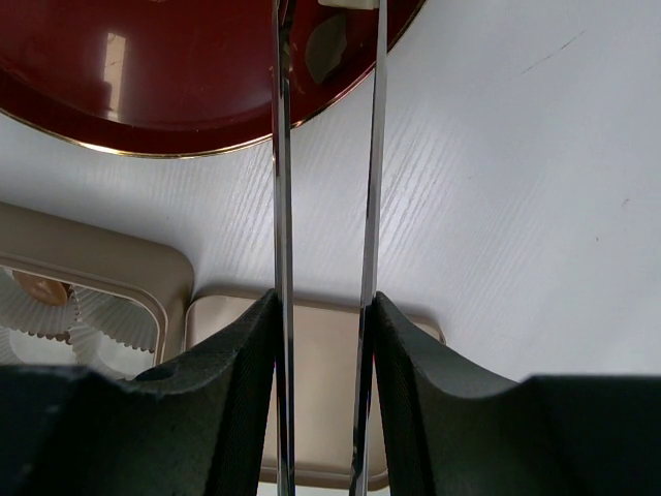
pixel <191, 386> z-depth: 6 centimetres.
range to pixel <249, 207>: 25 centimetres.
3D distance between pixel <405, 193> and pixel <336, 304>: 9 centimetres.
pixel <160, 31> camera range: 21 centimetres.
